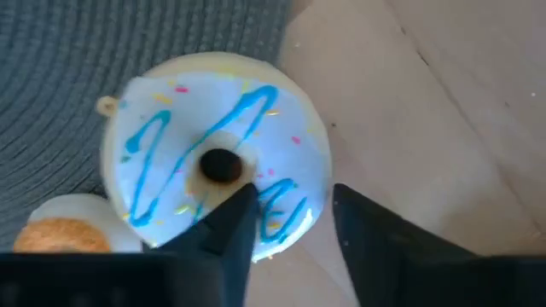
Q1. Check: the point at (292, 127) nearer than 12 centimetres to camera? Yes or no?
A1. Yes.

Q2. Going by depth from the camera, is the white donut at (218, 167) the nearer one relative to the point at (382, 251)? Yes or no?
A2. No.

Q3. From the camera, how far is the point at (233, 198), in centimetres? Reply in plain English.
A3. In camera coordinates, the point at (233, 198) has a depth of 9 centimetres.

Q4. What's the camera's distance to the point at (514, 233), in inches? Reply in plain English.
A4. The point at (514, 233) appears at a camera distance of 5 inches.

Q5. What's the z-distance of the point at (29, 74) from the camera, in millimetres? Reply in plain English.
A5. Seen from the camera, the point at (29, 74) lies at a depth of 111 millimetres.

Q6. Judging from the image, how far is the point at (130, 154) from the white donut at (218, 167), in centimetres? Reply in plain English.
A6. From the point at (130, 154) to the white donut at (218, 167) it is 3 centimetres.

